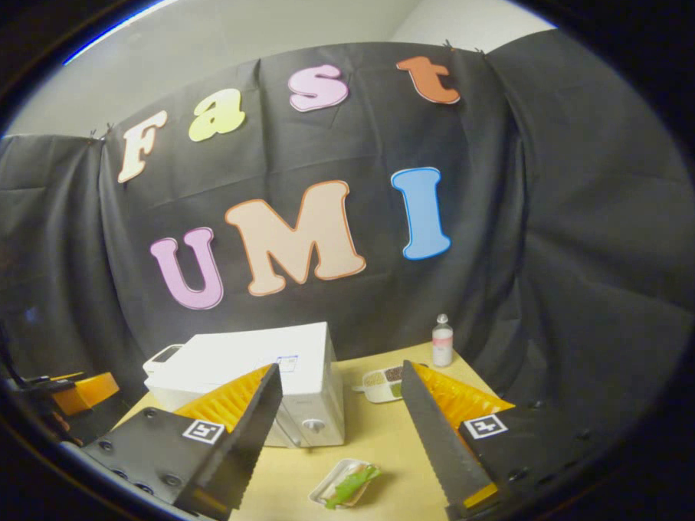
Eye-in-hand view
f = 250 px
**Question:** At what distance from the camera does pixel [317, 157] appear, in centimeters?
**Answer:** 65.9 cm.

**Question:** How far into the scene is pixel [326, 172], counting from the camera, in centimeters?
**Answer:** 66.9 cm.

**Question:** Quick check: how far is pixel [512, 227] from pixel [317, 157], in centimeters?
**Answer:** 71.5 cm.

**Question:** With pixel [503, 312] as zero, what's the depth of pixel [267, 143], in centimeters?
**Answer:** -18.2 cm.

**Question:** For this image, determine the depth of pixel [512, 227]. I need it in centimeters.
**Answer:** 73.5 cm.

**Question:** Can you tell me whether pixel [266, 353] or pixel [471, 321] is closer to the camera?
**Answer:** Pixel [266, 353].

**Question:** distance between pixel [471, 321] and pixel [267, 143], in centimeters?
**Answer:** 98.1 cm.

